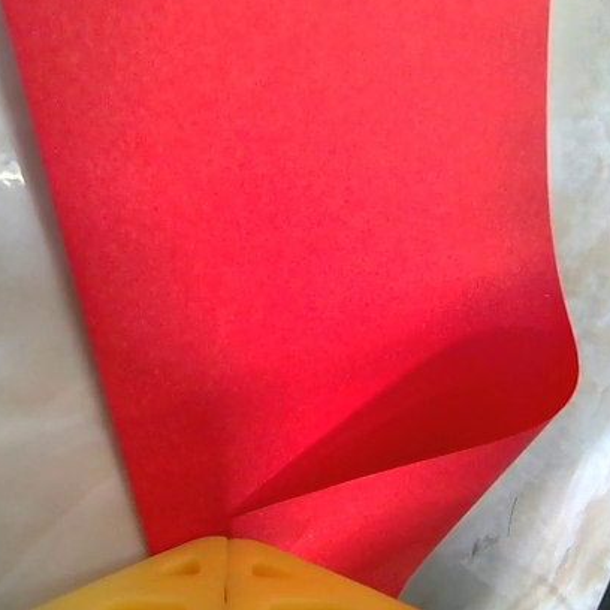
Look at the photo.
Left/right offset of the red sheet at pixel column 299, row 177 with respect to the end effector?
right: 10 millimeters
Can you tell how far the red sheet is from the camera?
81 millimeters
